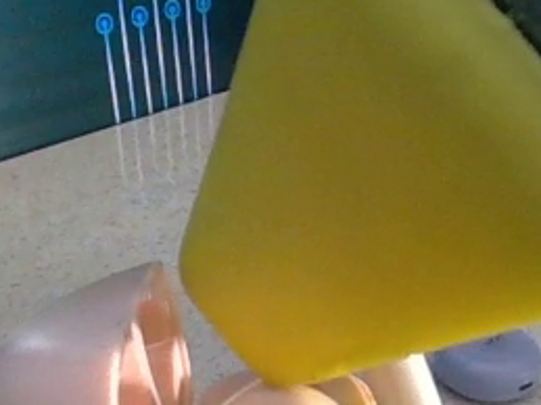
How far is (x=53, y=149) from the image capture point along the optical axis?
2.215 feet

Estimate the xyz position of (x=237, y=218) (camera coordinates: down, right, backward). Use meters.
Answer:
(0.001, -0.003, -0.063)

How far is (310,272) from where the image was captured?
0.061 meters

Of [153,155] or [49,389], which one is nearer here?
[49,389]

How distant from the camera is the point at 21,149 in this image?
0.671 metres

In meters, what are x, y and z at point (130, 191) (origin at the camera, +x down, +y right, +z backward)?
(-0.007, -0.101, -0.595)

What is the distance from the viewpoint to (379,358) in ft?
0.199

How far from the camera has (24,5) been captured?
0.644 m

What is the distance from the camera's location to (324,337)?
0.205 ft

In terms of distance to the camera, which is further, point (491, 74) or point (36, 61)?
point (36, 61)

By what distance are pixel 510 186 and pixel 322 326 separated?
0.020 metres

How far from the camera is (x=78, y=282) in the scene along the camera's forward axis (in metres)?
0.471

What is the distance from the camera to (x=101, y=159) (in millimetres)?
654

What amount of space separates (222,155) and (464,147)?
2.0 cm

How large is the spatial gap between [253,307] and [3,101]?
0.625 metres

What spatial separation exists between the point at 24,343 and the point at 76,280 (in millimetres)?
418

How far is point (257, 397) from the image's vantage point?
0.227 feet

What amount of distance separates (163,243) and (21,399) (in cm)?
45.6

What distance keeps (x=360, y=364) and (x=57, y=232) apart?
493mm

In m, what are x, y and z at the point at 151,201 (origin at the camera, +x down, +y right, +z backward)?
(0.000, -0.083, -0.575)

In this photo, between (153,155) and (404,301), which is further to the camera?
(153,155)
